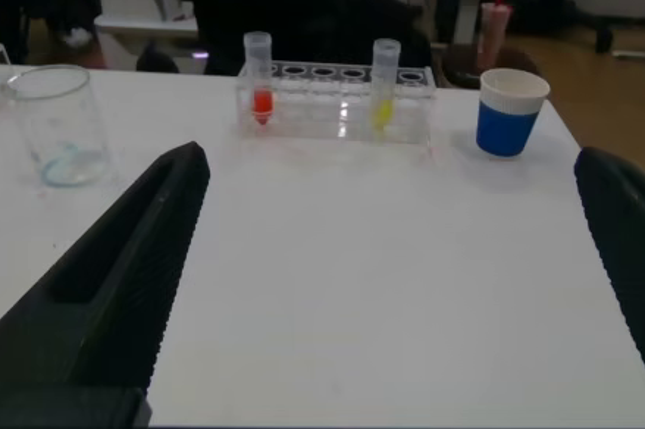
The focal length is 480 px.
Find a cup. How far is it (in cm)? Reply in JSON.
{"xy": [514, 90], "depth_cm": 55.1}
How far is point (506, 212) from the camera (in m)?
0.499
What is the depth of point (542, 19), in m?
3.092
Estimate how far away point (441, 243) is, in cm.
45.8
